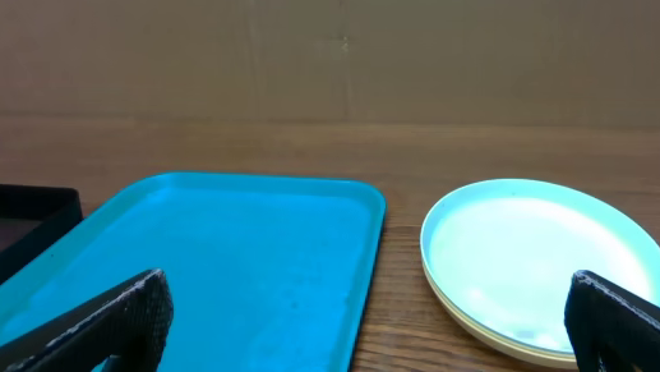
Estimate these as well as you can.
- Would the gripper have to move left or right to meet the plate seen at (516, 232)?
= right
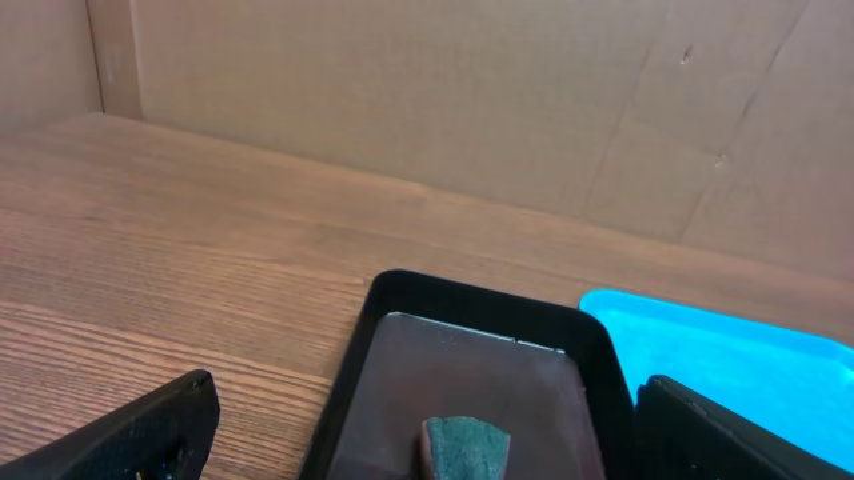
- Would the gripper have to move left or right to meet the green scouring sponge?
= right
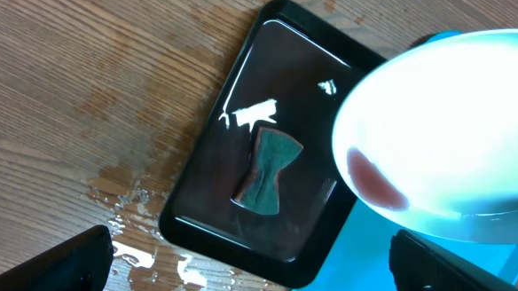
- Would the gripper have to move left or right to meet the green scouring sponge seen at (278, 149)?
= right
